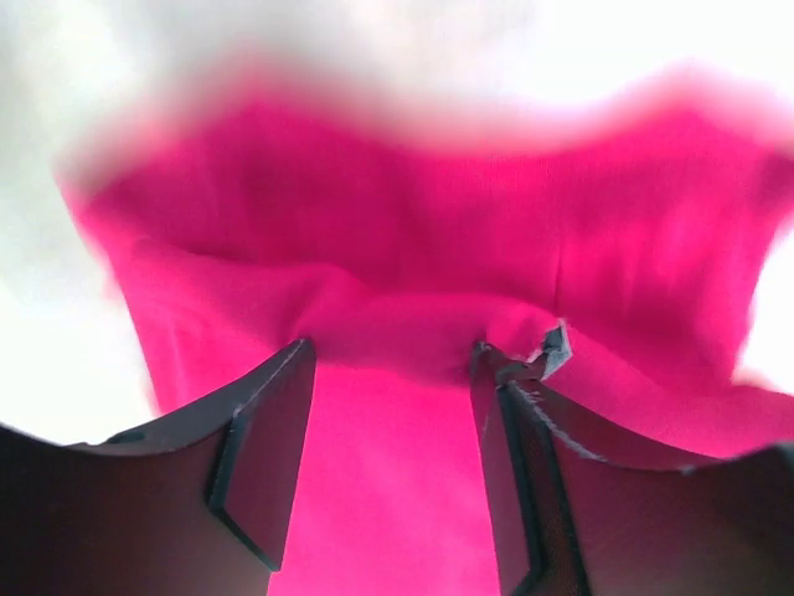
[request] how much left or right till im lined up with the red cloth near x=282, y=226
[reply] 3.9 cm to the left
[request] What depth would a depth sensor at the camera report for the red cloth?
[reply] 17.4 cm
